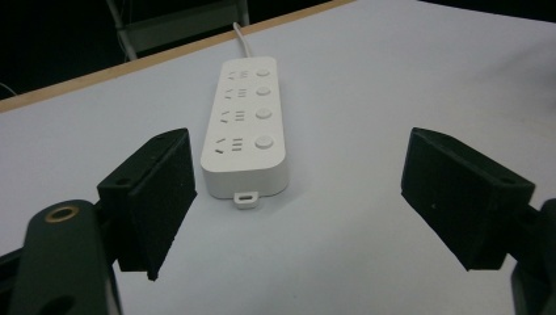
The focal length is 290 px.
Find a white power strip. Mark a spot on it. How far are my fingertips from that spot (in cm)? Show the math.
Where the fingertips would meet: pixel (303, 162), depth ≈ 11.2 cm
White power strip: pixel (244, 166), depth ≈ 21.9 cm
Ahead = object depth - fingertip depth = 21.9 - 11.2 = 10.7 cm
Right of the fingertips ≈ -3.6 cm
Down from the fingertips ≈ 0.4 cm
Straight-line distance = sqrt(ahead^2 + right^2 + down^2) = sqrt(10.7^2 + (-3.6)^2 + 0.4^2) = 11.3 cm
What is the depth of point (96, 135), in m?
0.317
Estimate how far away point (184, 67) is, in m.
0.435
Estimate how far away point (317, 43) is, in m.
0.468
